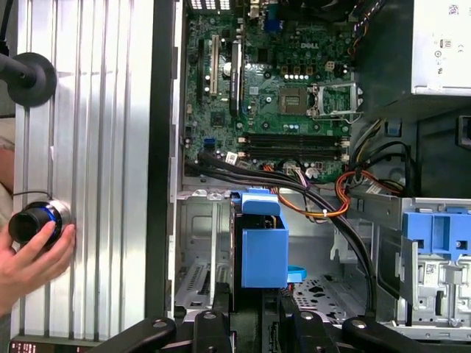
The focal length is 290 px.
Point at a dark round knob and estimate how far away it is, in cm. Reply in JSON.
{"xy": [25, 224], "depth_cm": 40.6}
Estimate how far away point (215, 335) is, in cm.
9.3
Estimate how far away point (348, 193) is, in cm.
41.8
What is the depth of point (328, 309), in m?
0.341
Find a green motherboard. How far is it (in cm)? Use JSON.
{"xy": [278, 126], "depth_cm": 43.2}
